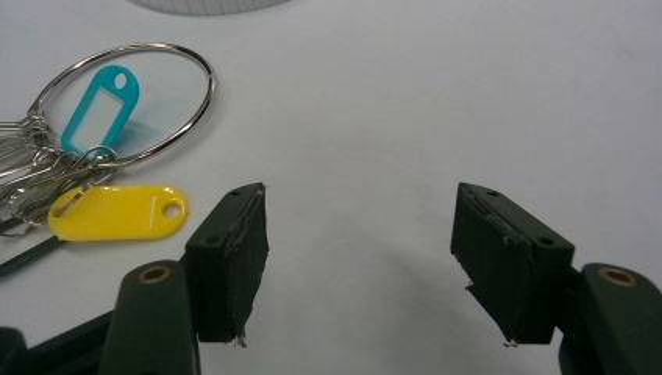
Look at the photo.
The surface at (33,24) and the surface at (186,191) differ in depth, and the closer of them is the surface at (186,191).
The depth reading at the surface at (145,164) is 15.0 cm.
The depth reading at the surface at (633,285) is 6.1 cm.
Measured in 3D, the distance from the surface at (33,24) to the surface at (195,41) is 10.4 cm.
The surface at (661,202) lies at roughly 14.0 cm from the camera.
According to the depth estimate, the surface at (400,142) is 15.6 cm from the camera.
